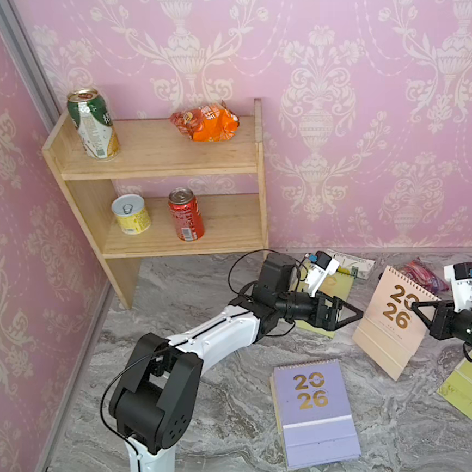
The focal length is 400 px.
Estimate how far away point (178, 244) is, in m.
0.95
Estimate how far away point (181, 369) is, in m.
0.51
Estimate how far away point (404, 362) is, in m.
0.88
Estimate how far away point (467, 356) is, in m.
0.77
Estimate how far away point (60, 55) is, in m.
0.84
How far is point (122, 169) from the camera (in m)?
0.78
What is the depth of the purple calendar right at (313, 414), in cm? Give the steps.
Actual size ≈ 16.4 cm
Edge pixels: (275, 419), (351, 408)
Apparent size = √((351 - 275)² + (419 - 408)²) = 77 px
Distance from the camera = focal length × actual size / apparent size = 400 × 16.4 / 77 = 85.2 cm
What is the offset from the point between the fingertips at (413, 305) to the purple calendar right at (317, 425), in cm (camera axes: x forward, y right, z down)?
0.8, -20.1, 25.5
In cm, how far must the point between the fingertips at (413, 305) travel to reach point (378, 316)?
9.0
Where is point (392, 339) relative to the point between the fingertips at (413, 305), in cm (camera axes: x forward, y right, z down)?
4.1, -3.3, 7.7
